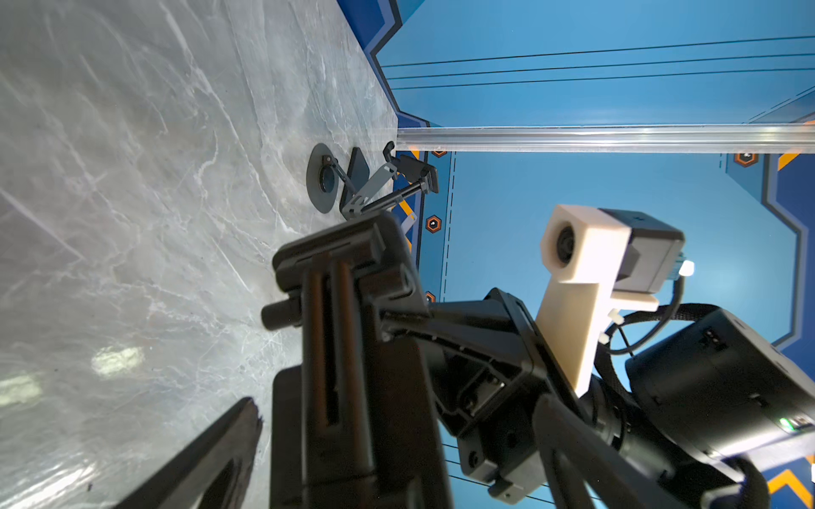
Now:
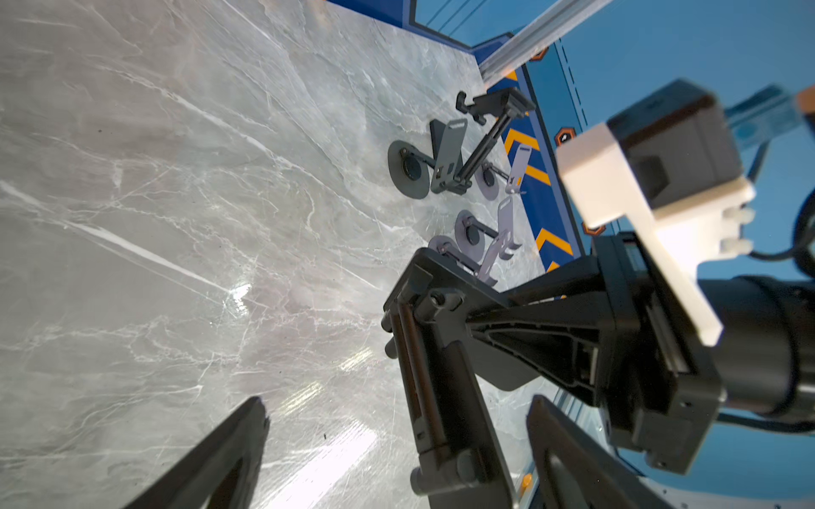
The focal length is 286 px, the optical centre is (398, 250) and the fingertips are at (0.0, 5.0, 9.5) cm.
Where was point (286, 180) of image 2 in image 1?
[195, 103]
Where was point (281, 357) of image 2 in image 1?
[69, 346]
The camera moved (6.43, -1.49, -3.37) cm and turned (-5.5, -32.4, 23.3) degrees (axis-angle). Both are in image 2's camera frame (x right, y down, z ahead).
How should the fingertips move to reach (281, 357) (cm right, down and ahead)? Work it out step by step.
In image 1: (69, 346)
Lens distortion: small
Corrected for the turn = (69, 346) rotated by (5.5, 32.4, -23.3) degrees = (349, 350)
Disparity in x = 349 - 281 = 68 px
Pixels from centre = 349 - 398 = -49 px
Depth = (focal length * move right - pixels from centre * move ahead) / disparity = (286 * 6.43 - (-49) * (-3.37)) / 68 = (1838.98 - 165.13) / 68 = 1673.85 / 68 = 24.6 cm
Right of the camera: about -10.1 cm
Down from the camera: about 8.7 cm
From the fingertips = (right, down, depth) - fingertips = (-10.1, 8.7, 24.6) - (0.0, 5.0, 9.5) = (-10.1, 3.7, 15.1) cm
Between the fingers? no
